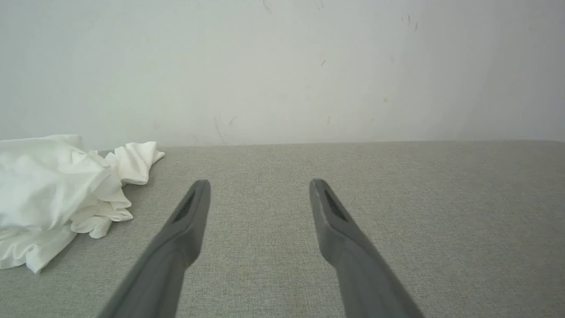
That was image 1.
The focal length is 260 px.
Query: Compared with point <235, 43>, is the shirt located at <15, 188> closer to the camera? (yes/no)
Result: yes
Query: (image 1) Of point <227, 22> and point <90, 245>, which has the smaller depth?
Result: point <90, 245>
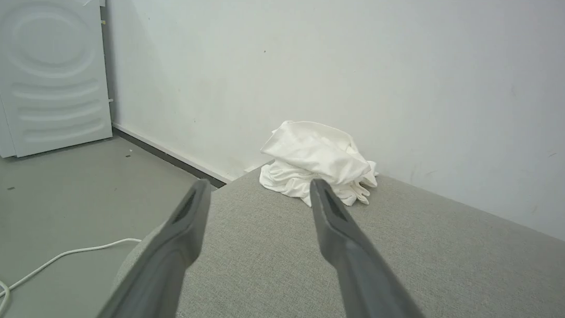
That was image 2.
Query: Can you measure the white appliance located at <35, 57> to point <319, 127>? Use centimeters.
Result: 125.0 cm
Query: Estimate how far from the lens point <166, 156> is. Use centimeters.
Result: 129.4 cm
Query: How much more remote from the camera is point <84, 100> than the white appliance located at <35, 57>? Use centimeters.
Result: 22.7 cm
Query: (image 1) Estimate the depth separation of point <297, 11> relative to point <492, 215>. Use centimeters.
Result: 16.3 cm
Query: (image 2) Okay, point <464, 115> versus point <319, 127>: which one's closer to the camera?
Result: point <319, 127>
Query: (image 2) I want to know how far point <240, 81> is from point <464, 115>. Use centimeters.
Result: 66.1 cm
